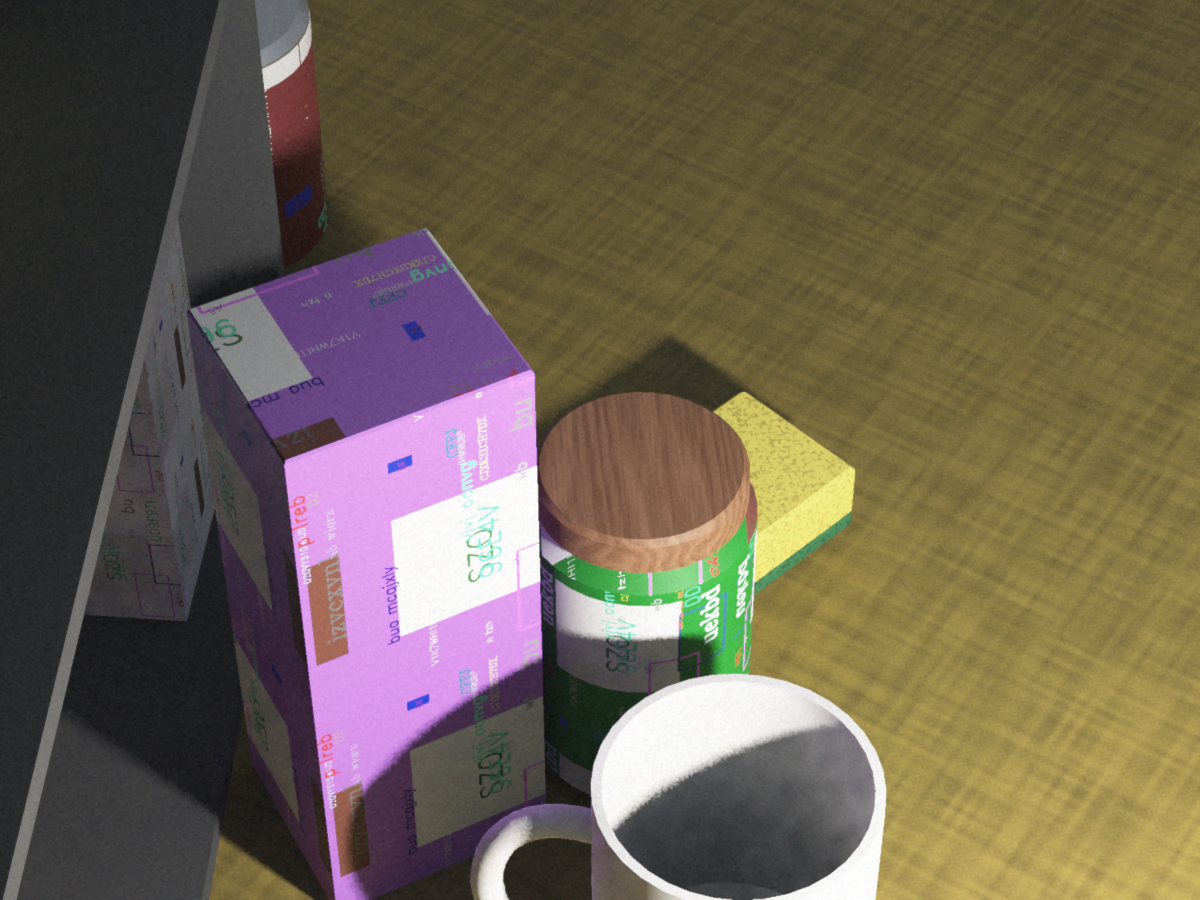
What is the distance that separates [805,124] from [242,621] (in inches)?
16.27

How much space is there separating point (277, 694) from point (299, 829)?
64 mm

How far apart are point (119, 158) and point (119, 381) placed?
0.09 metres

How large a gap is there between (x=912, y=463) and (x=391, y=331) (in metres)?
0.31

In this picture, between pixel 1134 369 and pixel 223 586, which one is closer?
pixel 223 586

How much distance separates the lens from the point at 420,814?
0.91m

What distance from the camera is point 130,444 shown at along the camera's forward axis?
93.8 cm

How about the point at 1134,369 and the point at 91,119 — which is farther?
the point at 1134,369

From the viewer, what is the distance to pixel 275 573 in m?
0.83

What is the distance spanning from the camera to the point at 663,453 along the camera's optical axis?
2.923 ft

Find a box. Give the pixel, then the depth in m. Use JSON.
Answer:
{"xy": [378, 557], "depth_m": 0.822}

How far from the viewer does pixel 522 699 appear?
90.0 cm

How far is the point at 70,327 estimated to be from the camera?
31.05 inches

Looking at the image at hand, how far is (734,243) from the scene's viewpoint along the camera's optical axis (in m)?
1.16

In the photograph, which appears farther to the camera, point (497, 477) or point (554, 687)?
point (554, 687)

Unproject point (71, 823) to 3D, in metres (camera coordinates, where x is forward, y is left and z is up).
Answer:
(0.940, 0.174, -0.123)

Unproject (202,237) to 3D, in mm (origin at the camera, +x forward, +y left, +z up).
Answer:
(1019, 141, 76)

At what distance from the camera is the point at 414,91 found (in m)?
1.23
